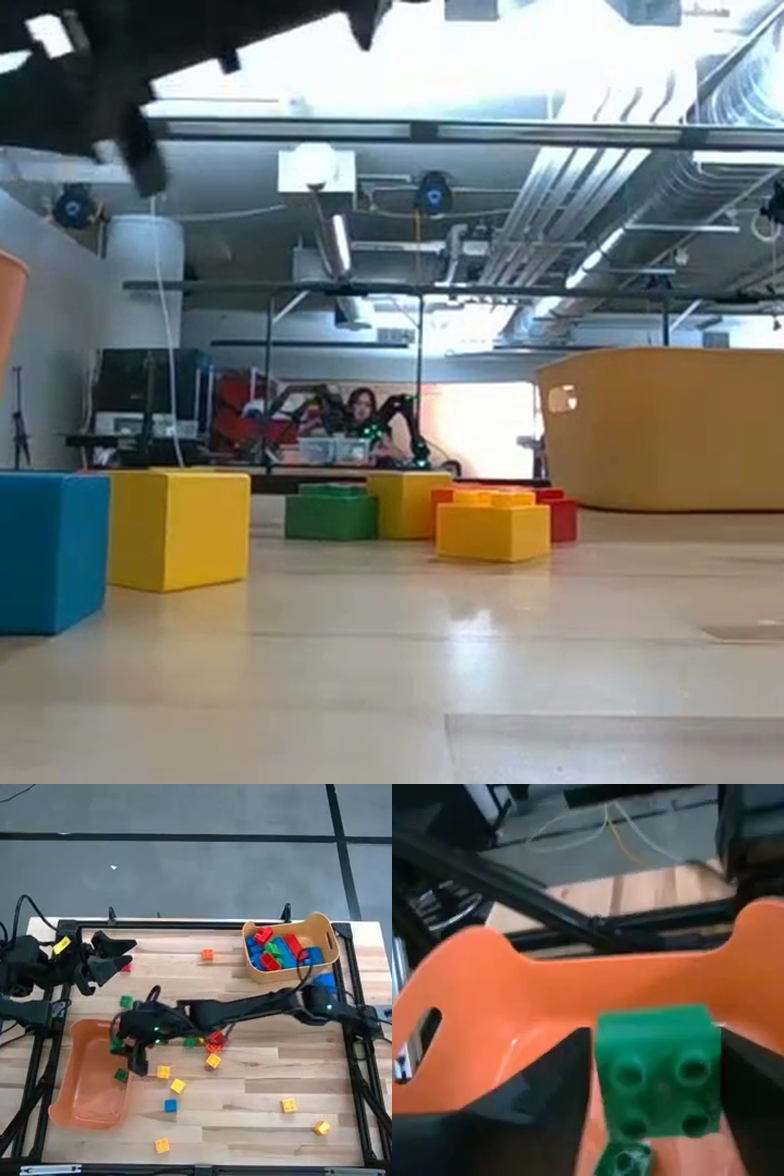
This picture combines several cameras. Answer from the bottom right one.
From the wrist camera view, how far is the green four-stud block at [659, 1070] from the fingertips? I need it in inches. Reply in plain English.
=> Straight-line range from the fingertips to the green four-stud block at [659, 1070]: 0.7 inches.
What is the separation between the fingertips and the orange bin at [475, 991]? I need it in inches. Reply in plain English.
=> Distance from the fingertips to the orange bin at [475, 991]: 8.7 inches.
